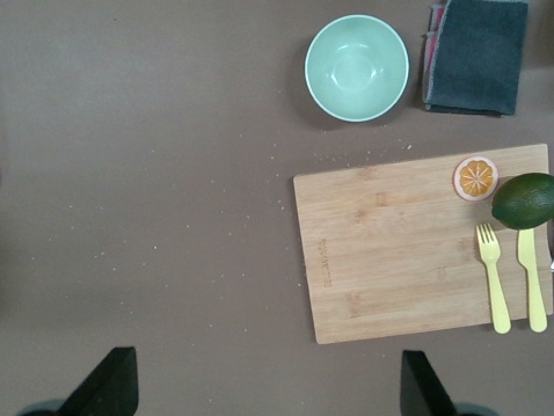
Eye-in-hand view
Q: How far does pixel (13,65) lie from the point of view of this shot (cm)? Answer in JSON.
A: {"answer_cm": 58.9}
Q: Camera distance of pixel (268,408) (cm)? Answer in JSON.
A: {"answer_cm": 66.4}
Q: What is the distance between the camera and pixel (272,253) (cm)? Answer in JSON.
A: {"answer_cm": 61.4}
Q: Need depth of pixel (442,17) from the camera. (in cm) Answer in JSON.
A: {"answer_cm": 52.5}
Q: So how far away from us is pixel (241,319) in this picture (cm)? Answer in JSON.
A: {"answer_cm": 63.8}
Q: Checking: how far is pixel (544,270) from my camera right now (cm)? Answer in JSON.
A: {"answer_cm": 57.9}
